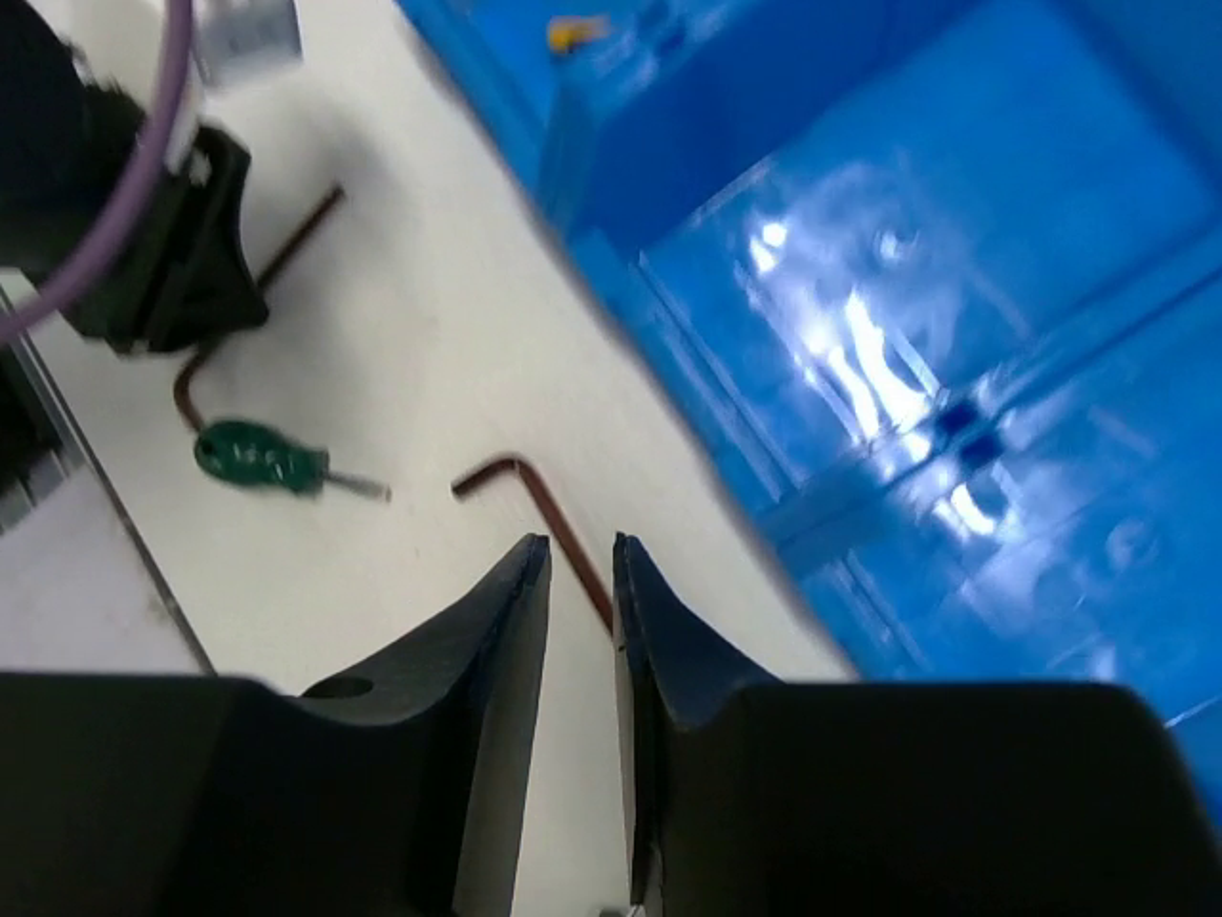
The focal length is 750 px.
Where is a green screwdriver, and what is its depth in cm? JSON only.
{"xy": [243, 453], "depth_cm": 35.3}
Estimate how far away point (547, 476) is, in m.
0.347
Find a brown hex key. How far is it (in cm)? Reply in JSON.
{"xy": [510, 463], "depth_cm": 35.0}
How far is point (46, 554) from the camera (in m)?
0.415
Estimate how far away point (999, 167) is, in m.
0.302
